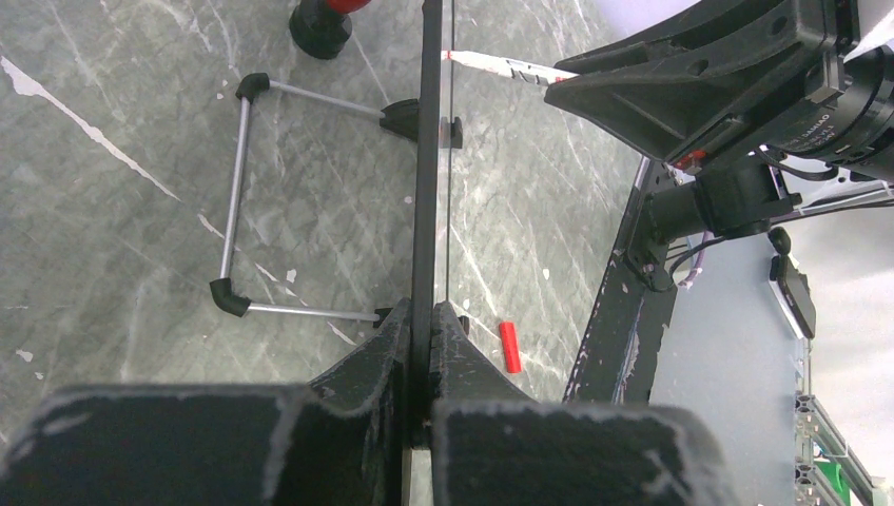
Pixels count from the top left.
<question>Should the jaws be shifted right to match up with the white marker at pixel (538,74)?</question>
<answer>Yep.</answer>
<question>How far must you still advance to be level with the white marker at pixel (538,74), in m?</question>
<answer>Approximately 0.157 metres.</answer>
